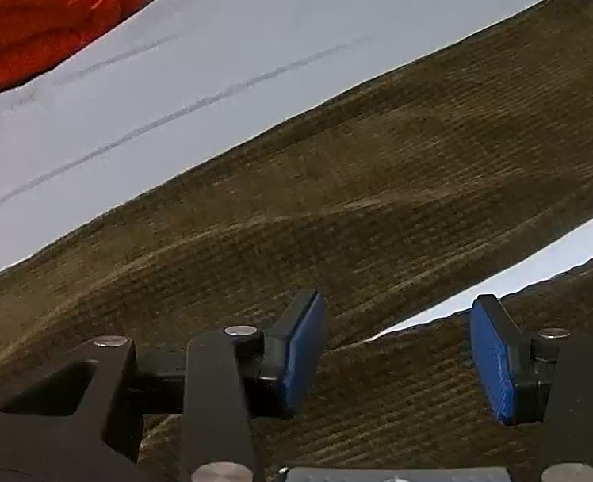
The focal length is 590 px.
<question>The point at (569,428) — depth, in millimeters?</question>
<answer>66</answer>
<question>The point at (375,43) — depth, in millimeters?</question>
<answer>587</answer>
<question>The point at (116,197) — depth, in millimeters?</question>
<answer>556</answer>
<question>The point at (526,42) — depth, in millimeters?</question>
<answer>490</answer>
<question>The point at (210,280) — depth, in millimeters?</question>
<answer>412</answer>
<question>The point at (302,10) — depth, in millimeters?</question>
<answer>695</answer>
